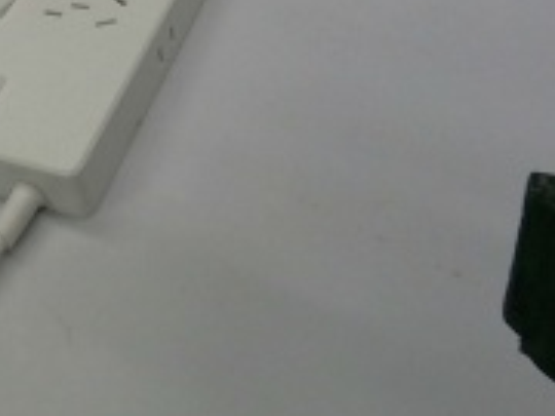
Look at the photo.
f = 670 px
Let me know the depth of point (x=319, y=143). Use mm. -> Roughly 244 mm from the viewpoint.
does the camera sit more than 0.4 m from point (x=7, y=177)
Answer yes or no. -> no
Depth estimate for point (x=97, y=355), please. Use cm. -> Maybe 19.6 cm.
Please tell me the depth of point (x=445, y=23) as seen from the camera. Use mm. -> I'd say 281 mm.
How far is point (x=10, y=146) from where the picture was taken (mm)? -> Maybe 208 mm.
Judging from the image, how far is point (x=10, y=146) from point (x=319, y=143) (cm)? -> Approximately 10.7 cm.
